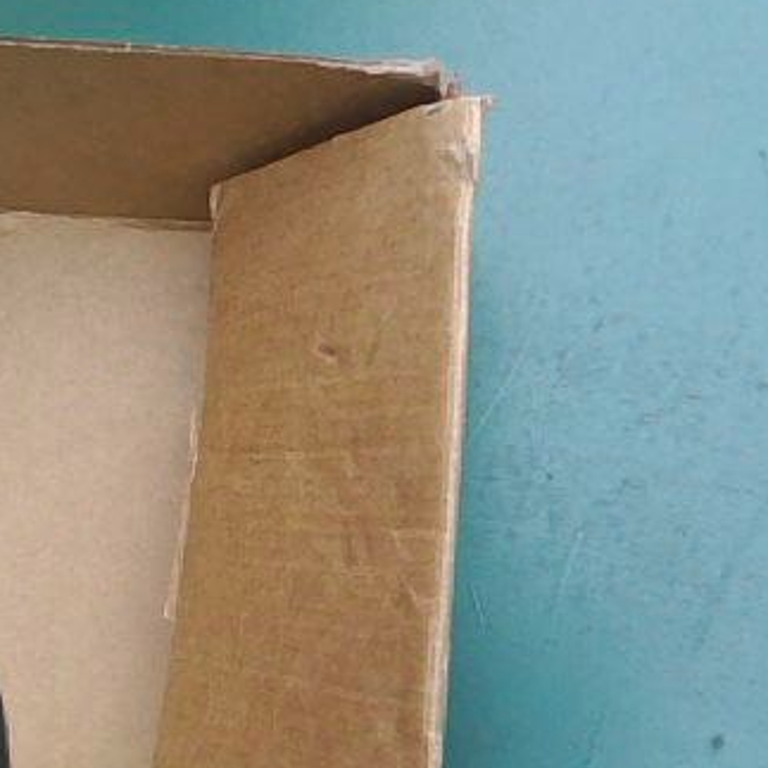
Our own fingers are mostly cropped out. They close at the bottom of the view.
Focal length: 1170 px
Estimate the left/right move needed to align the gripper with the tray at <312, 502>. A rough figure will do.
Answer:
left: 0.02 meters
Suppose you drive the end effector forward by 0.08 meters. Would you still come up short of the tray at <312, 502>? Return a boolean.
Answer:
true
